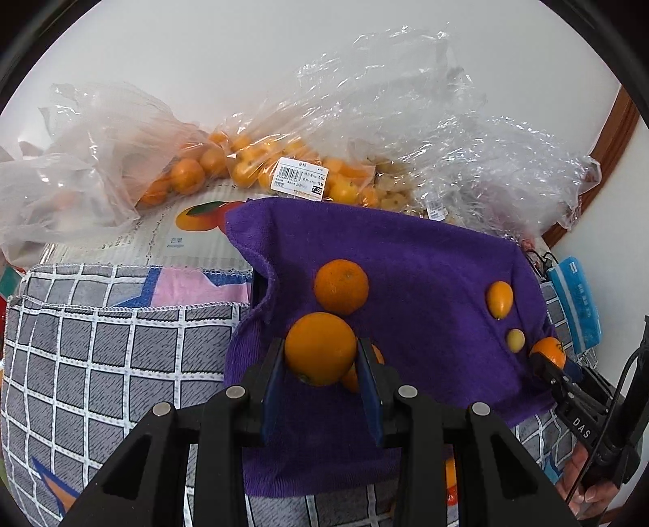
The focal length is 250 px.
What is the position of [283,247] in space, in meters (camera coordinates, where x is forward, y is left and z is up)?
(0.196, 0.030, 0.027)

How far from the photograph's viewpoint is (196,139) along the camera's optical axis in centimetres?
22.7

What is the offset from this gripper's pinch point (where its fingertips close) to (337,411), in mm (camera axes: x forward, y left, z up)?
(19, -12, -51)

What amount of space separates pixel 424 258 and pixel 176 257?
9.30 inches

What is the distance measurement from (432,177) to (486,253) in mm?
115

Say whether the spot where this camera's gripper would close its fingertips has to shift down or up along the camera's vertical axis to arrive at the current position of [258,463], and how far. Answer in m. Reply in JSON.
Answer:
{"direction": "down", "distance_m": 0.052}

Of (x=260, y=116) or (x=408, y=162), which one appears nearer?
(x=260, y=116)

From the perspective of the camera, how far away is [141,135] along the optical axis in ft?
0.416

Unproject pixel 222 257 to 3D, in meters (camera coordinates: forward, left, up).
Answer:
(0.200, 0.082, 0.020)

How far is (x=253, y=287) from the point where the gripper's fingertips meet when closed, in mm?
56

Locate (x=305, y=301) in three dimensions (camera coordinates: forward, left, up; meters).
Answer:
(0.188, 0.011, -0.015)

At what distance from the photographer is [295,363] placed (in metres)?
0.103

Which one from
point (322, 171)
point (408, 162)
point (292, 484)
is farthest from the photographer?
point (408, 162)

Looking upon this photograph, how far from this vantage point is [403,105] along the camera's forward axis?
214 mm

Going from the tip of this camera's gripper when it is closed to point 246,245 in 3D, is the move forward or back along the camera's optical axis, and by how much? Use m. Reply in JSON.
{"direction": "forward", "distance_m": 0.033}

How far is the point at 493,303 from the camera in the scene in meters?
0.218

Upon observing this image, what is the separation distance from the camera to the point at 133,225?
0.194 meters

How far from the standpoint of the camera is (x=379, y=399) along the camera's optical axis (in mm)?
72

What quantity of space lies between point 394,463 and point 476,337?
15.3 cm

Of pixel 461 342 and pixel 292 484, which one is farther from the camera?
pixel 461 342

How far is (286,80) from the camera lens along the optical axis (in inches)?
7.31

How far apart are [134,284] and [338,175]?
0.218m

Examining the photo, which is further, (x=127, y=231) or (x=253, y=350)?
(x=127, y=231)

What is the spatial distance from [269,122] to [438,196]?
0.652 feet

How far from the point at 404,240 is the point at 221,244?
172mm

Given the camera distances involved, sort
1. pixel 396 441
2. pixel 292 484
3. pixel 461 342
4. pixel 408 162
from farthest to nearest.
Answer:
pixel 408 162, pixel 461 342, pixel 292 484, pixel 396 441

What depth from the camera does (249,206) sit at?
189 mm
